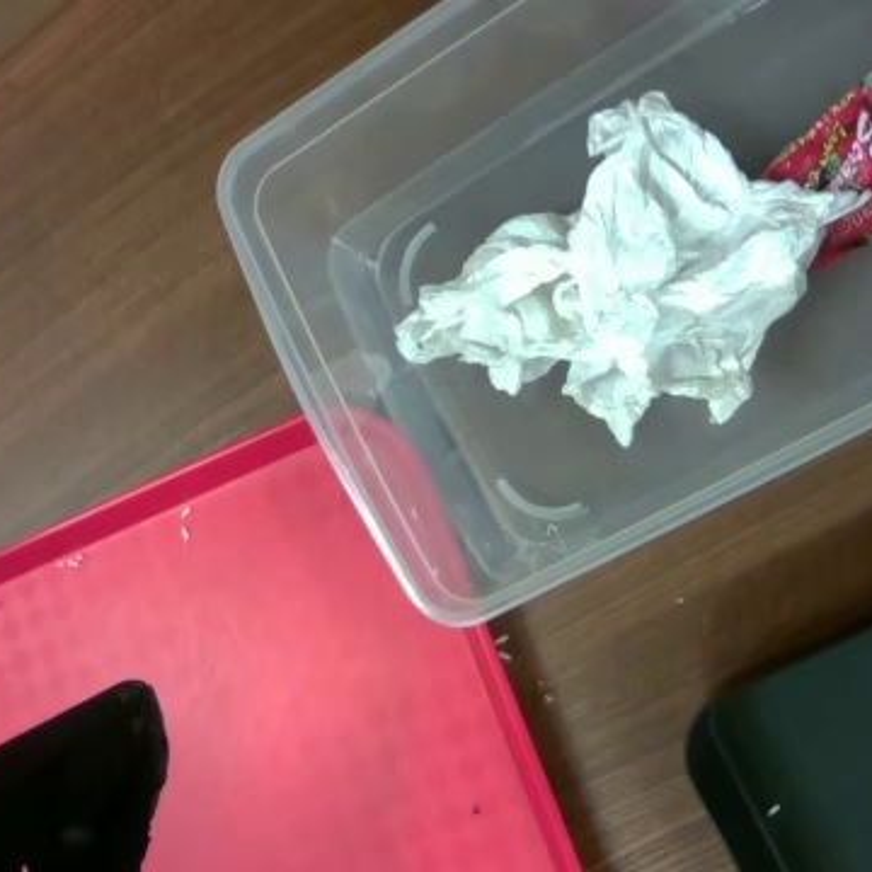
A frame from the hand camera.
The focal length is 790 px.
offset from gripper axis to the red wrapper (inches; use signs: + is left and down) ... [-5.0, -1.8]
jaw tip to the white tissue distance (inches) ... 9.2
forward distance from the jaw tips along the tool axis to the red wrapper (inches) ... 10.1
